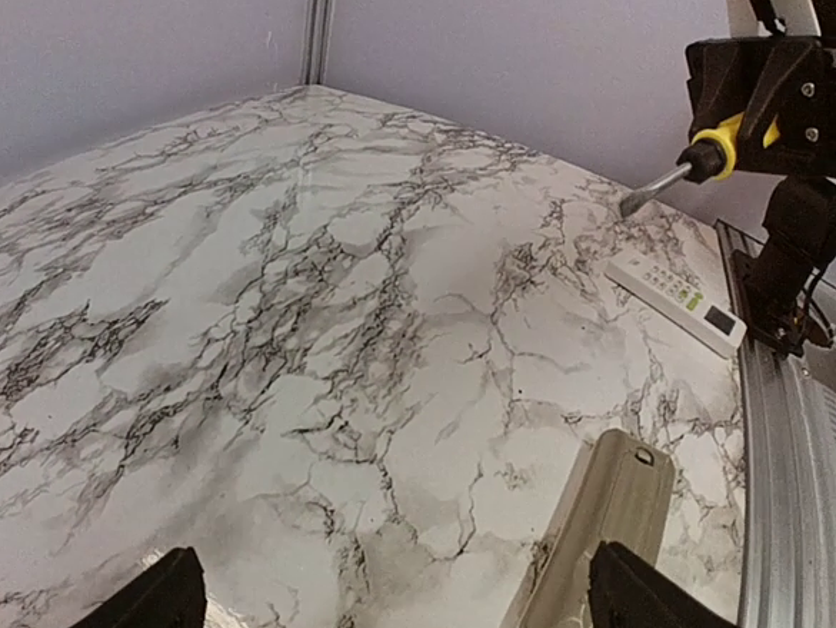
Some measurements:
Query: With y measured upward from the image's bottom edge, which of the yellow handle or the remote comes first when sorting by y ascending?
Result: the remote
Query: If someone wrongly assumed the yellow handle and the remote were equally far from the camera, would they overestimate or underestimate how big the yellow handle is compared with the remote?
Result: overestimate
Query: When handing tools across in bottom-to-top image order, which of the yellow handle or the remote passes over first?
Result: the remote
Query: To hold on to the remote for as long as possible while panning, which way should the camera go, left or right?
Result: right
